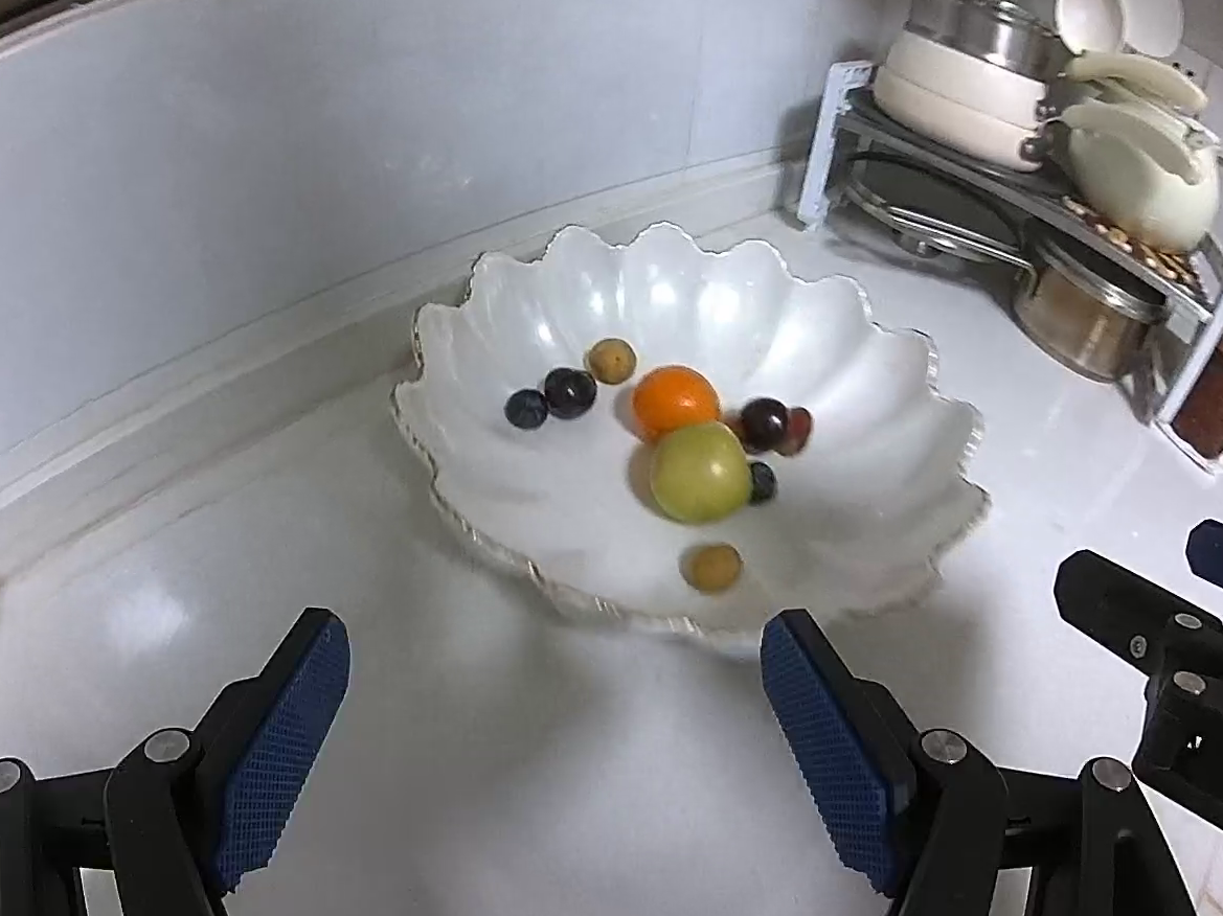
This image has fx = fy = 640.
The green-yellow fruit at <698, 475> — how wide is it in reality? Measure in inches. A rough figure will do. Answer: 2
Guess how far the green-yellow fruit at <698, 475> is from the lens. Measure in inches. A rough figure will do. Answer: 11
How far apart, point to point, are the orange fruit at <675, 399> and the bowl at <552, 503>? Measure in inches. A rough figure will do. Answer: 3
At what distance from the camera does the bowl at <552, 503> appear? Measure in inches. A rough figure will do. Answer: 12
